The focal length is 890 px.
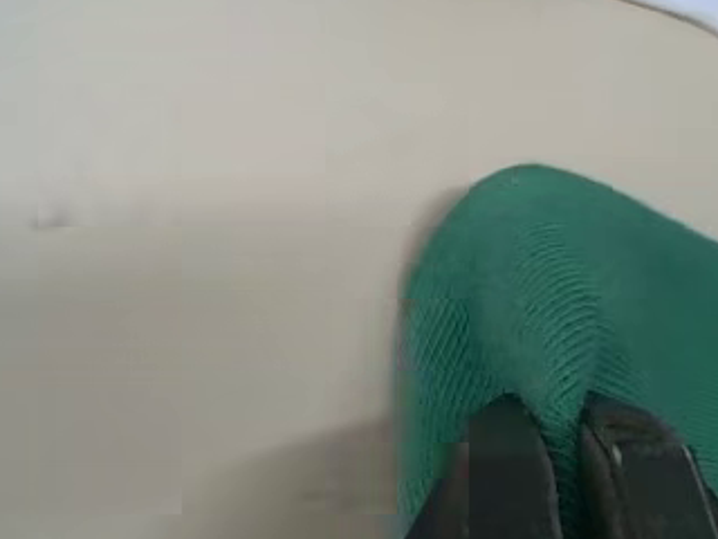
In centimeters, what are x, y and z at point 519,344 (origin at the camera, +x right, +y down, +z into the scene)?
(1.8, 0.8, 9.9)

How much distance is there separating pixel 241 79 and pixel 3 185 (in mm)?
35

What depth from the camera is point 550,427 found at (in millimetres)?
86

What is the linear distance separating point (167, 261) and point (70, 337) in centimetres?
1.5

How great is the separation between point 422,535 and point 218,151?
6.2cm

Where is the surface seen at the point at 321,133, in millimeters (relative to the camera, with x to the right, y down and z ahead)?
(-5, -18, 124)

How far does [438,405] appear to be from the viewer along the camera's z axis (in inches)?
4.11

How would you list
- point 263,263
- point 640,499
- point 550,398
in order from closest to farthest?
point 640,499, point 550,398, point 263,263

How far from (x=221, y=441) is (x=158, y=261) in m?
0.022

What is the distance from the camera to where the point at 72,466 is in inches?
3.54

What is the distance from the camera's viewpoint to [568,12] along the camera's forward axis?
0.171m

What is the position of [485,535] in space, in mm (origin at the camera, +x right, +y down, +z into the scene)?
(10, 20, 65)

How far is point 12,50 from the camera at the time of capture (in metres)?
0.105

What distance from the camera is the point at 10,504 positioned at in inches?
3.37

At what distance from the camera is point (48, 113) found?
0.105 meters

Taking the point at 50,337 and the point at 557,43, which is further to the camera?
the point at 557,43

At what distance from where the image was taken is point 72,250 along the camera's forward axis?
100mm

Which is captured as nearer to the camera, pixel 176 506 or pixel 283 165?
pixel 176 506

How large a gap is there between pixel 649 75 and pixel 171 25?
0.103 metres

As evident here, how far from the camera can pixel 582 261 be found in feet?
0.372

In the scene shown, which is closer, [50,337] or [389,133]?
[50,337]

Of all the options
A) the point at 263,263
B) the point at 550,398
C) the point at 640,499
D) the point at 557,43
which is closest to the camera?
the point at 640,499

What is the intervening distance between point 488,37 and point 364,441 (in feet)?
0.263
